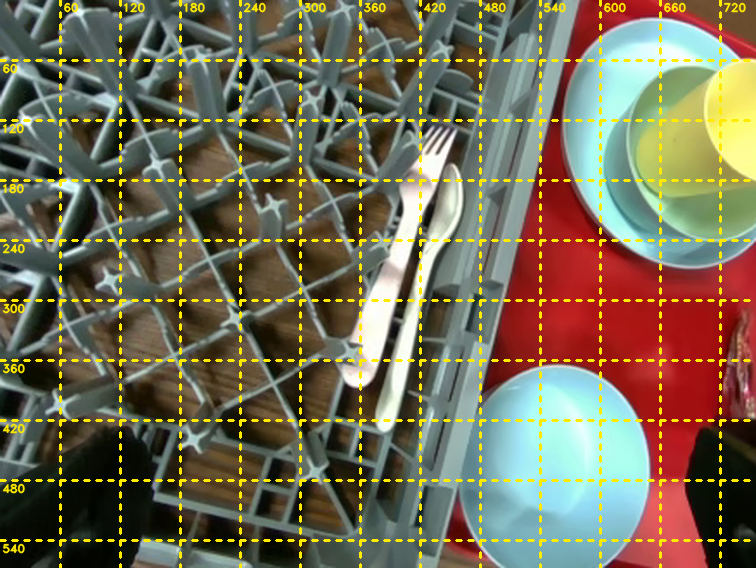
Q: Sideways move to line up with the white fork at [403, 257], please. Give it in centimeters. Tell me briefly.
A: 0.9 cm left.
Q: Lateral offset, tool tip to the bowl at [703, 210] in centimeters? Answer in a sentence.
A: My estimate is 19.6 cm right.
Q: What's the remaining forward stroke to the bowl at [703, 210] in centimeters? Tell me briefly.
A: Approx. 29.2 cm.
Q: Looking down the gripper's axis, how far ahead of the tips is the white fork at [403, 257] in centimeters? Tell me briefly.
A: Close to 21.5 cm.
